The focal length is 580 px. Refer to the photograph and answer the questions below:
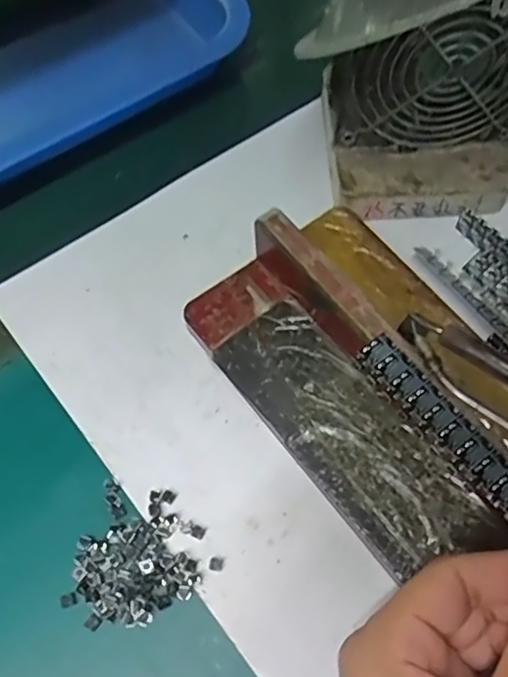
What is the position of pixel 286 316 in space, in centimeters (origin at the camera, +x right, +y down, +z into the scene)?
(1.9, -1.2, 34.2)

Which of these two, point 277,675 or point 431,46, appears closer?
point 277,675

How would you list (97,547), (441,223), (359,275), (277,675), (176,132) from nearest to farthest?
(277,675) → (97,547) → (359,275) → (441,223) → (176,132)

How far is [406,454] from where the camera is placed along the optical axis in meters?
0.298

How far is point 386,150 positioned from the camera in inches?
15.14

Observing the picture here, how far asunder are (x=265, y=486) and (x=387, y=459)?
0.068 metres

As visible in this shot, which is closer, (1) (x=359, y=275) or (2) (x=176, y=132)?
(1) (x=359, y=275)

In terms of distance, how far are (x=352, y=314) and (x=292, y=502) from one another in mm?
104

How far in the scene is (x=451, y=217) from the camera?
38.9 cm

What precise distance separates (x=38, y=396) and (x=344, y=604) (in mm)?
204

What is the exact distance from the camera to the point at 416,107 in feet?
1.154

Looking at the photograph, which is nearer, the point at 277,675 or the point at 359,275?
the point at 277,675

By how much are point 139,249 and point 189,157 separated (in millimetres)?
100

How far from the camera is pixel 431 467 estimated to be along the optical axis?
29.4 cm

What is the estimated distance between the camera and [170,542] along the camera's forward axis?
0.295 metres

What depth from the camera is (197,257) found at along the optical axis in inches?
14.88

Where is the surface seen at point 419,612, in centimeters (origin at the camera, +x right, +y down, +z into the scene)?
(5.5, 9.1, 18.3)

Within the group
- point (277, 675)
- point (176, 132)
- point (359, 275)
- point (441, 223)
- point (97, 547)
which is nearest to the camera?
point (277, 675)

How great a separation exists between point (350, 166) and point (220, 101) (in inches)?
4.92

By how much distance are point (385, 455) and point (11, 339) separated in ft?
0.743

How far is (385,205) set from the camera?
1.235 ft

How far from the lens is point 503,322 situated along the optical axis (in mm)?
342

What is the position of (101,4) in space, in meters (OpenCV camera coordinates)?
(-0.120, -0.265, 0.503)
